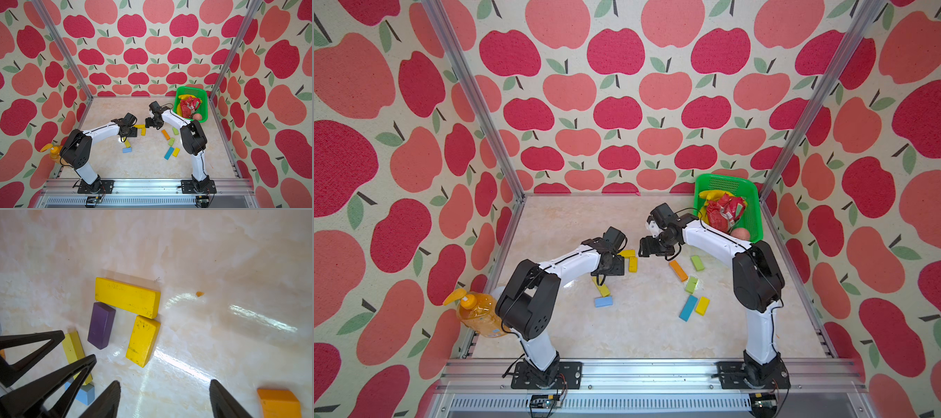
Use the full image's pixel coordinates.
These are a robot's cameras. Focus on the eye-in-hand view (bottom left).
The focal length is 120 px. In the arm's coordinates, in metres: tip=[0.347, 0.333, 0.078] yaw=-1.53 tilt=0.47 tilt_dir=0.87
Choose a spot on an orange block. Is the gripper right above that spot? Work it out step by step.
Orange block: pixel (281, 409)
Spot straight below the gripper: (182, 352)
Gap right in the picture ~ 0.098 m
Gap up in the picture ~ -0.031 m
Picture right, in the arm's axes = (cos(yaw), sin(yaw)) = (cos(-1.53), sin(-1.53)) = (0.041, -0.999)
Picture up, in the arm's axes = (-sin(yaw), cos(yaw)) = (0.999, 0.041)
Move = gap right * picture right + gap up * picture up = 0.098 * (0.041, -0.999) + (-0.031) * (0.999, 0.041) = (-0.027, -0.099) m
New position = tip + move = (0.347, 0.333) + (-0.027, -0.099) = (0.320, 0.234) m
Distance to move = sqrt((-0.027)**2 + (-0.099)**2) = 0.103 m
Lined up (within 0.02 m)? 0.103 >= 0.02, so no
